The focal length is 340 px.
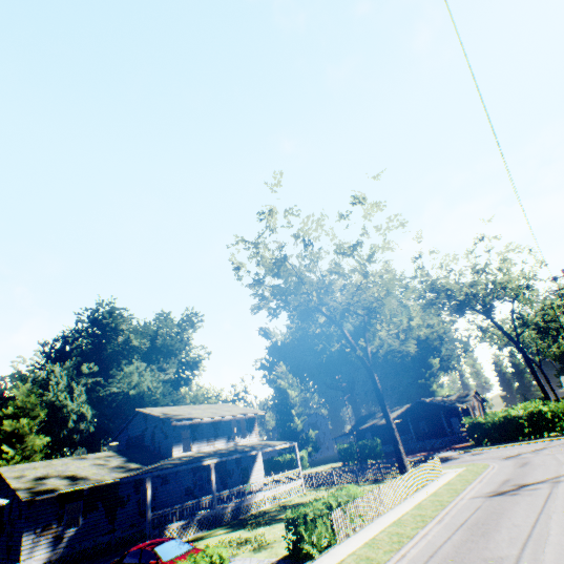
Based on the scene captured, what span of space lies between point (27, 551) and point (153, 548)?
12310 millimetres

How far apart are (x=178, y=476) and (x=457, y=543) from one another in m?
23.2

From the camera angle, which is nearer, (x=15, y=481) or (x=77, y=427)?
(x=15, y=481)

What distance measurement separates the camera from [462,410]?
159 ft

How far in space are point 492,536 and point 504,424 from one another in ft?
98.4

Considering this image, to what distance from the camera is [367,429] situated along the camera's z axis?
57494 mm

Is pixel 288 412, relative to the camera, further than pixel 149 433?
Yes

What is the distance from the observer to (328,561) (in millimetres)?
12024

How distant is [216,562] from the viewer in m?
10.2

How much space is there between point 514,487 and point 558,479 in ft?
7.50

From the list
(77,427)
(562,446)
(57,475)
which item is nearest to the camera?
(57,475)

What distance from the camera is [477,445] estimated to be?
35997mm

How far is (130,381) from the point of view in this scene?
40.8 meters

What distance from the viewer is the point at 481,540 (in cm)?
1112

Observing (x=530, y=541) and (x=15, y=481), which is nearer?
(x=530, y=541)

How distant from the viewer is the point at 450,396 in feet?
176

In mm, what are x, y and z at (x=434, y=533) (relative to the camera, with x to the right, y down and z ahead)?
(6215, 10296, 12857)

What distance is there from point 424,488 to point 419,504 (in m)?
4.17

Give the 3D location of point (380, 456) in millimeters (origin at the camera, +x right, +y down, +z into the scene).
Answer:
(13580, 24145, 44188)

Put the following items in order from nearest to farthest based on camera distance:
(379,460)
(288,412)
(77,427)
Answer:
(77,427) < (379,460) < (288,412)

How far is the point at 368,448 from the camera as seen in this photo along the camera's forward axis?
44711 millimetres

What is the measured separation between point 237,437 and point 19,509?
2021cm

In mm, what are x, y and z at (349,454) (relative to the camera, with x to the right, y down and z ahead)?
(9671, 24914, 46338)
